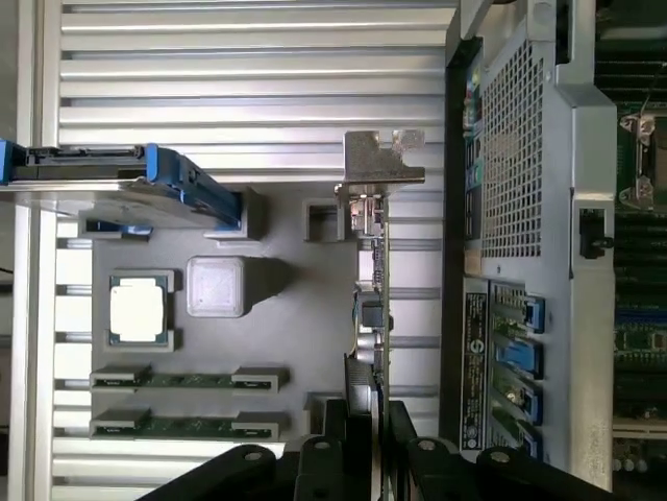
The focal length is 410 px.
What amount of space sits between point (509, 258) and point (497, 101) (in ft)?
0.318

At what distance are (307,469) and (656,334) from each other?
0.322 meters

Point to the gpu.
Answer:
(373, 302)

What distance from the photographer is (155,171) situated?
170 millimetres

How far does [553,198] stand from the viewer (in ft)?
0.569

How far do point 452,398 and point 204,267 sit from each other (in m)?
0.219

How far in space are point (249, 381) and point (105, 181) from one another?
0.600 feet

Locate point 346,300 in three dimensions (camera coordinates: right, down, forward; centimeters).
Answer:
(1.1, 3.5, 32.7)

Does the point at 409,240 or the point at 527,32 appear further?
the point at 409,240

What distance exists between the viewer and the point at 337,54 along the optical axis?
1.105 feet

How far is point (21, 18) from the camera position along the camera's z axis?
349mm

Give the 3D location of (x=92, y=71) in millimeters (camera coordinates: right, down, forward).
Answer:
(-206, -157, 347)

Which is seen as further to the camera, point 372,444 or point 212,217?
point 212,217

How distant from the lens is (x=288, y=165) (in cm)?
33.7

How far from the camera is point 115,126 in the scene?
34.5 centimetres

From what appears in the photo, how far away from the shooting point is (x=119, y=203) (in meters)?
0.218

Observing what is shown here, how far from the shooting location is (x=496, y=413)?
29.6cm

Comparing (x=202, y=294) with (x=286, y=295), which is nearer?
(x=202, y=294)
